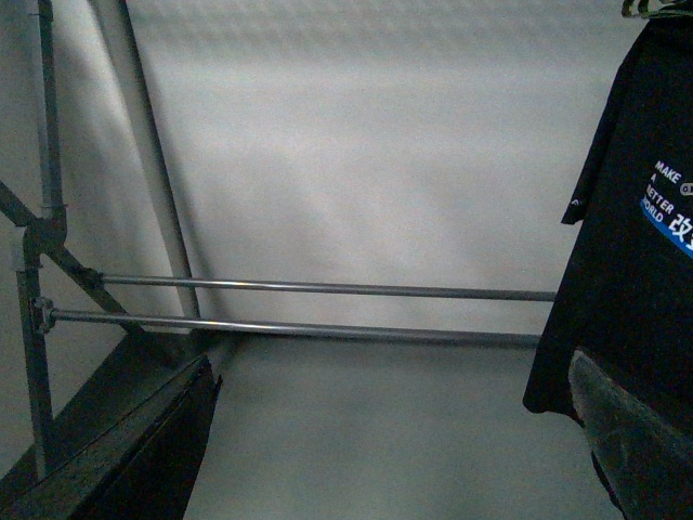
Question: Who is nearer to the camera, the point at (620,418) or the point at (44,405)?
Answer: The point at (620,418).

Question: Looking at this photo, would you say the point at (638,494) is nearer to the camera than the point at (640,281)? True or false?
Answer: True.

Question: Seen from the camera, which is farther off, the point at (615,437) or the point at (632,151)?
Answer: The point at (632,151).

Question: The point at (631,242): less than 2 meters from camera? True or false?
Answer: True.

